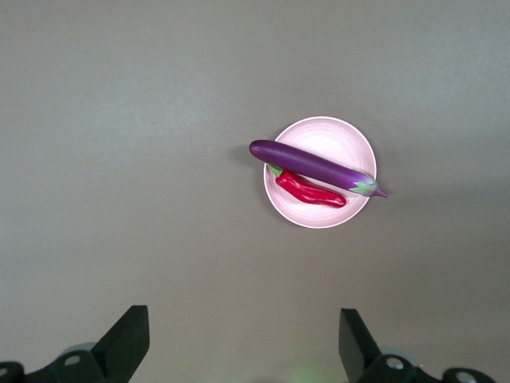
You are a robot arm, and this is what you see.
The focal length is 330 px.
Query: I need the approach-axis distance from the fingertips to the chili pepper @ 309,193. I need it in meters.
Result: ~0.405m
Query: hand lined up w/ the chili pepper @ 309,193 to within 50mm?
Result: no
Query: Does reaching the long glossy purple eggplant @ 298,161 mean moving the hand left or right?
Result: right
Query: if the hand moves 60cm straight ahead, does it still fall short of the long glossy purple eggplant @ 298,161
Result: no
